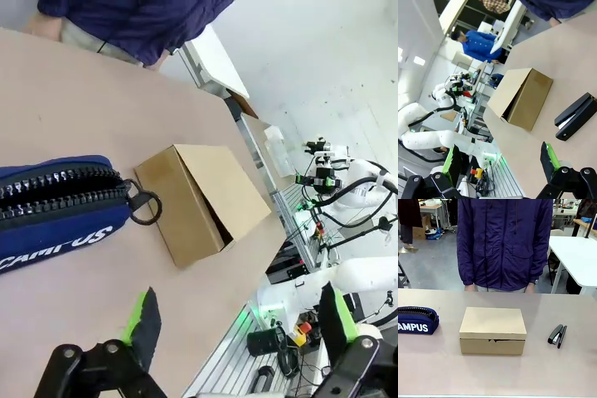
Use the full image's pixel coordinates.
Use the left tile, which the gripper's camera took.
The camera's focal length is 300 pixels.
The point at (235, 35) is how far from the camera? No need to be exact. I'd estimate 2.4 meters.
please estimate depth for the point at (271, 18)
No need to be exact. About 2.2 meters from the camera.
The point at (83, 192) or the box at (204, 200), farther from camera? That would be the box at (204, 200).
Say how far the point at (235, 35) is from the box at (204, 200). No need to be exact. roughly 2.4 meters
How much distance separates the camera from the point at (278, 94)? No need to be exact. It's roughly 3.3 meters from the lens.
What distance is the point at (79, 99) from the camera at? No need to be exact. I'd estimate 0.4 meters.
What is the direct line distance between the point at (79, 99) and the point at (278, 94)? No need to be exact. 3.2 meters
